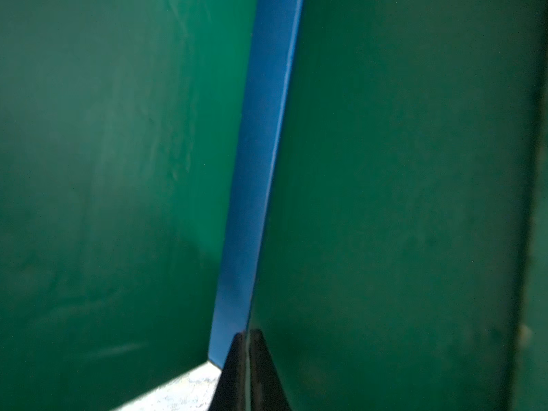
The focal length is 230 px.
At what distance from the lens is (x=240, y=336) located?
0.280 feet

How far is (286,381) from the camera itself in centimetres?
10.5

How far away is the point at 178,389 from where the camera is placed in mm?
209

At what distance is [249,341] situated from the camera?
8.4 cm

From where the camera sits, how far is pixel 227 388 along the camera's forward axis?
0.210 ft

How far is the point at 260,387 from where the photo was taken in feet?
0.208

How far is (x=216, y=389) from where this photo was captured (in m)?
0.062
